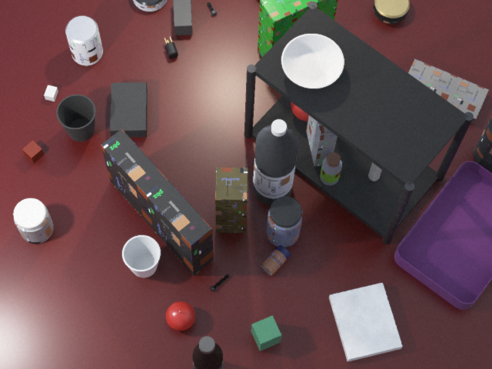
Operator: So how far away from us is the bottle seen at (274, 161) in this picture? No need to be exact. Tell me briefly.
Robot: Approximately 2.1 metres.
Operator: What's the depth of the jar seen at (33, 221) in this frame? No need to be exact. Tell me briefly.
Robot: Looks like 2.2 metres.
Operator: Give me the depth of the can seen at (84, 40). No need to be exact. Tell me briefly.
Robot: 2.3 metres from the camera.
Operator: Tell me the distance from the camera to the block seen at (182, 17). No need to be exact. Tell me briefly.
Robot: The camera is 2.4 metres from the block seen at (182, 17).
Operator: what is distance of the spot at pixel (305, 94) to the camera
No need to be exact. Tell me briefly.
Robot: 2.1 metres, roughly.
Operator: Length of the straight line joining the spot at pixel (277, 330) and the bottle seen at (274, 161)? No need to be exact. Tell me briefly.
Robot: Roughly 0.4 metres.
